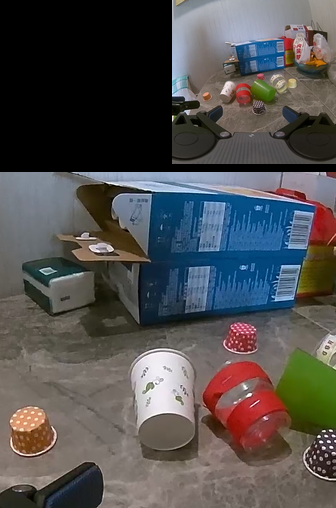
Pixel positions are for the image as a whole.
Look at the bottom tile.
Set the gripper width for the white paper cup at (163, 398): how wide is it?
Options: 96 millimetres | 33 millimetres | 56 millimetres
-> 56 millimetres
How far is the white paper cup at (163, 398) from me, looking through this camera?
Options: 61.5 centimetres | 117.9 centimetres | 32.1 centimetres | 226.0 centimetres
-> 32.1 centimetres
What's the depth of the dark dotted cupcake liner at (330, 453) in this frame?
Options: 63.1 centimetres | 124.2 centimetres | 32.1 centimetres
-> 32.1 centimetres
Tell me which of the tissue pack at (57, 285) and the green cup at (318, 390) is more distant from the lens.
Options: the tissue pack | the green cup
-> the tissue pack
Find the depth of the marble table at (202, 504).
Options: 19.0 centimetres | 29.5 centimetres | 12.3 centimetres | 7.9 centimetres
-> 29.5 centimetres
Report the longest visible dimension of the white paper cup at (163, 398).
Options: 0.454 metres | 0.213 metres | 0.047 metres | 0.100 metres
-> 0.100 metres
